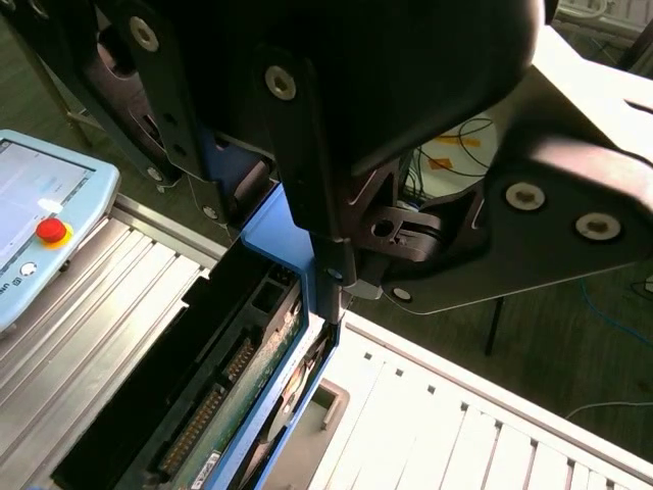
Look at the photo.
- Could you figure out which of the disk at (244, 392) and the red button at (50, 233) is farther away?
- the red button
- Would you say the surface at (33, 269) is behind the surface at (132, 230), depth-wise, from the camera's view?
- no
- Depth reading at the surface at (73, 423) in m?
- 0.420 metres
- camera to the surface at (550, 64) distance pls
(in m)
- 0.064 metres
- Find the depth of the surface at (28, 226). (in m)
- 0.497 metres
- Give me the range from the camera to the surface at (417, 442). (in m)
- 0.427 metres
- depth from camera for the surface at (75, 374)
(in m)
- 0.446 metres
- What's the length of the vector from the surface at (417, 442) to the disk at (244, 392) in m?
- 0.360 metres
